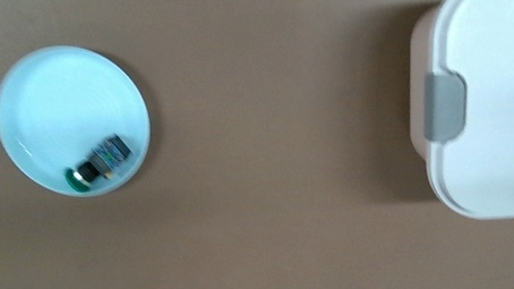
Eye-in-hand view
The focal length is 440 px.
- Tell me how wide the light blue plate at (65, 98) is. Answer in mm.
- 189 mm
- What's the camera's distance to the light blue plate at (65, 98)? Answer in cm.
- 54.3 cm
